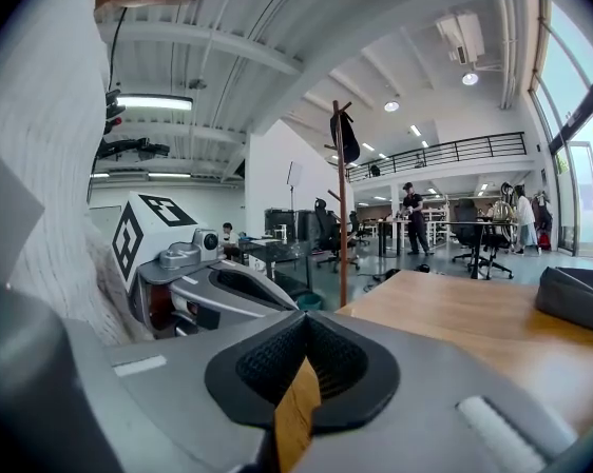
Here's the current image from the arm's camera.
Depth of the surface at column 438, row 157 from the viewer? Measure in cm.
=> It's about 396.4cm away.
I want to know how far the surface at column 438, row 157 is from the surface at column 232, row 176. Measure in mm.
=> That's roughly 7013mm.
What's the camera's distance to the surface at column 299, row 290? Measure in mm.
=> Depth: 1629mm.
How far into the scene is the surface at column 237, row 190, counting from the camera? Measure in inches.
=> It's roughly 201.8in from the lens.
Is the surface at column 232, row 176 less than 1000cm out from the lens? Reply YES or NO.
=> YES
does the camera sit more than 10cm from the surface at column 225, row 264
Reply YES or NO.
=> YES
